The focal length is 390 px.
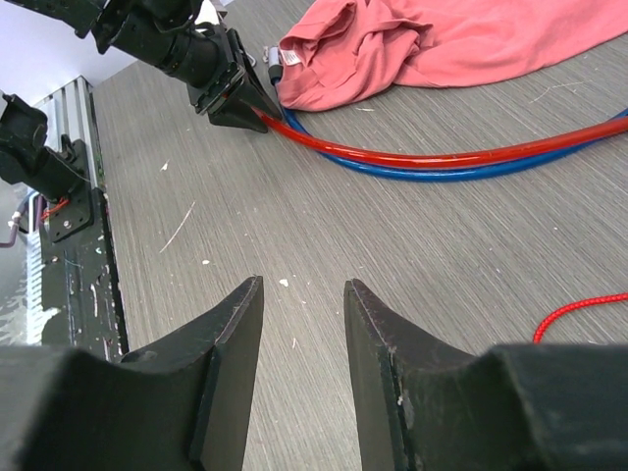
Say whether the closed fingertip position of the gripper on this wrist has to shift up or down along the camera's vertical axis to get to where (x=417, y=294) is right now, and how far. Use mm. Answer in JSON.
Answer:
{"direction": "down", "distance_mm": 33}

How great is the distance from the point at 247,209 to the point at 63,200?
0.31 m

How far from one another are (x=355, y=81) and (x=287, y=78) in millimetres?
104

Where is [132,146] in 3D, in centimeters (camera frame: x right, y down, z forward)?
(-27.7, -14.7, 60.4)

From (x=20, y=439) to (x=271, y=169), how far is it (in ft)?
1.53

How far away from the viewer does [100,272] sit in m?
0.49

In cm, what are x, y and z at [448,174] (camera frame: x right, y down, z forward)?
(14.2, -6.7, 38.9)

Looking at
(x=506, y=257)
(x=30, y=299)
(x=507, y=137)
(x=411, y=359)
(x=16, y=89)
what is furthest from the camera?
(x=16, y=89)

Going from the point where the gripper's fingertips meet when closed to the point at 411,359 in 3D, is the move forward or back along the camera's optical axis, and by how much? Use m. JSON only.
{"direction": "back", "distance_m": 0.079}

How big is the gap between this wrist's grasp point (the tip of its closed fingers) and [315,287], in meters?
0.24

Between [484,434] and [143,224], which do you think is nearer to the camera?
[484,434]

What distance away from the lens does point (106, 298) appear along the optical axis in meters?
0.47

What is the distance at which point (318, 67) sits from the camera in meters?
0.53

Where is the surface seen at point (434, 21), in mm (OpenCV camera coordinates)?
(161, -280, 489)

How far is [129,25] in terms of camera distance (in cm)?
35.7

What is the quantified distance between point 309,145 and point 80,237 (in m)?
0.35

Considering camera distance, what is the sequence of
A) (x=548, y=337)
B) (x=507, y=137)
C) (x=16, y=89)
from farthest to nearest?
1. (x=16, y=89)
2. (x=507, y=137)
3. (x=548, y=337)

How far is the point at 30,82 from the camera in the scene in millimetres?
762

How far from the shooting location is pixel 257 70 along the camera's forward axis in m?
0.59

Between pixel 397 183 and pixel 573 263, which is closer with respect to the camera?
pixel 573 263

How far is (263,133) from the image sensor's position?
52.0cm

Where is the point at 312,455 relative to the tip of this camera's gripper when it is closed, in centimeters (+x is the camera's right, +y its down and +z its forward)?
(0.5, 16.2, 16.9)

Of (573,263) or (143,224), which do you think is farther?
(143,224)

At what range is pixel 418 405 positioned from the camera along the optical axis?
2.02 inches

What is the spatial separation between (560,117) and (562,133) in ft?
0.07

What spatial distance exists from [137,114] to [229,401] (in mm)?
666

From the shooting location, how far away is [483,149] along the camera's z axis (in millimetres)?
401
